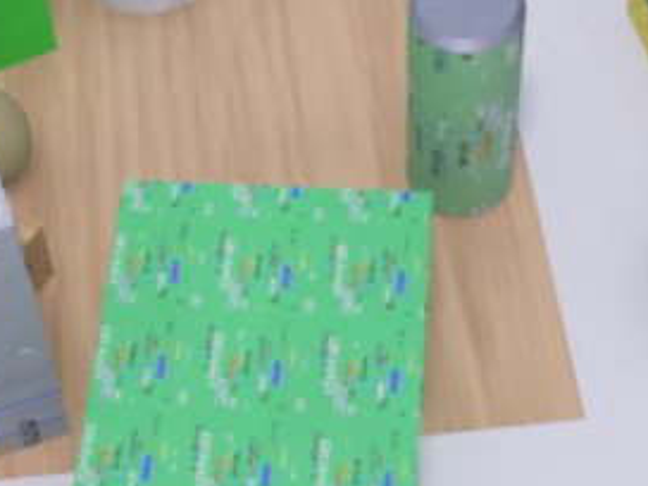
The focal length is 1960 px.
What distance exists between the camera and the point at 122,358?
88.4 centimetres

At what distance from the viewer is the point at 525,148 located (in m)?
1.02

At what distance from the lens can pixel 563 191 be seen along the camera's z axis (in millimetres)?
1003

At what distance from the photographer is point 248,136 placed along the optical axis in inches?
40.48

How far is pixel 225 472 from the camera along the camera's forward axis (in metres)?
0.85

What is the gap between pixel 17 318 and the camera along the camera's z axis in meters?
0.84

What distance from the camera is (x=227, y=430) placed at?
2.828 feet

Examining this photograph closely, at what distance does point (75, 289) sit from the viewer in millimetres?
976
